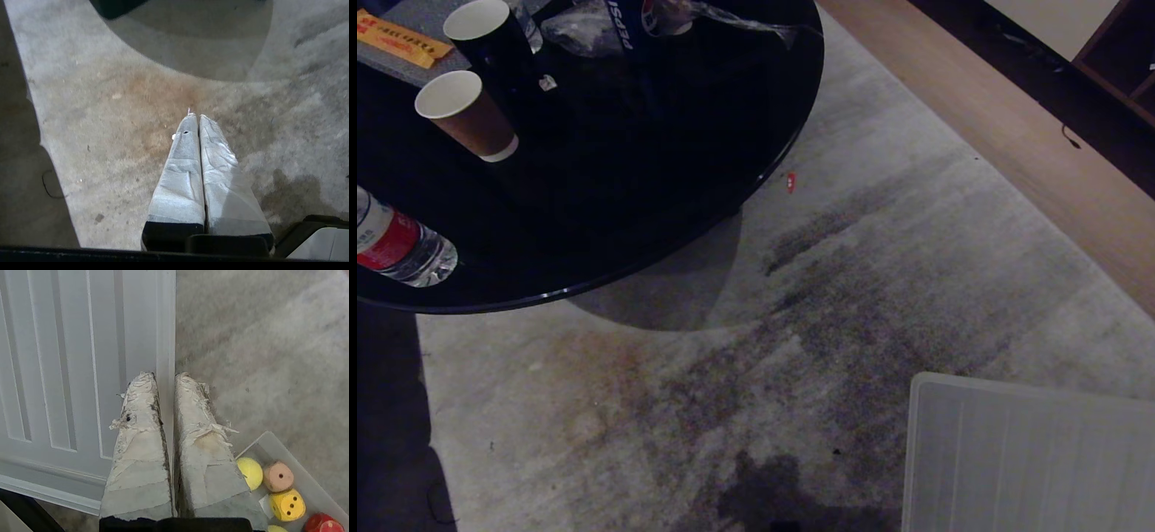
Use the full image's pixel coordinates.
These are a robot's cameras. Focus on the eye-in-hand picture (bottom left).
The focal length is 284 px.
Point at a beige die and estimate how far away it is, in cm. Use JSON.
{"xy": [278, 476], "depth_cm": 52.9}
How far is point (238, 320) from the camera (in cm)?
66.5
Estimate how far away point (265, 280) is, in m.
0.685
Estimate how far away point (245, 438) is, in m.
0.602
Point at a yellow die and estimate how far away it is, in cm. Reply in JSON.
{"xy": [287, 505], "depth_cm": 51.7}
